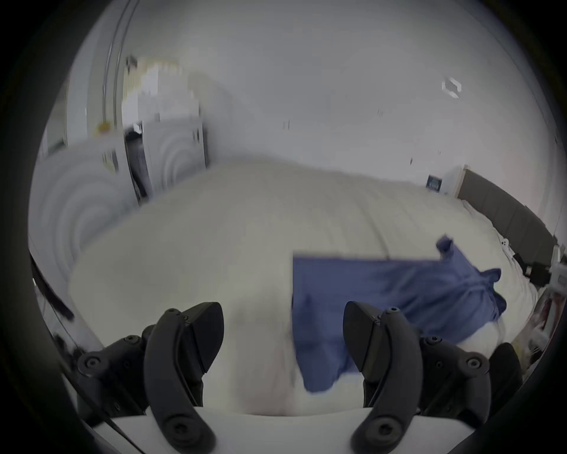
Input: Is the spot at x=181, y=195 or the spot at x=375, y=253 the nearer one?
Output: the spot at x=375, y=253
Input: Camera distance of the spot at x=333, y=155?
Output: 1.096m
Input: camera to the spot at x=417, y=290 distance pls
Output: 0.281m
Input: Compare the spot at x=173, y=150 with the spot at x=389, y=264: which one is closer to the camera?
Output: the spot at x=389, y=264
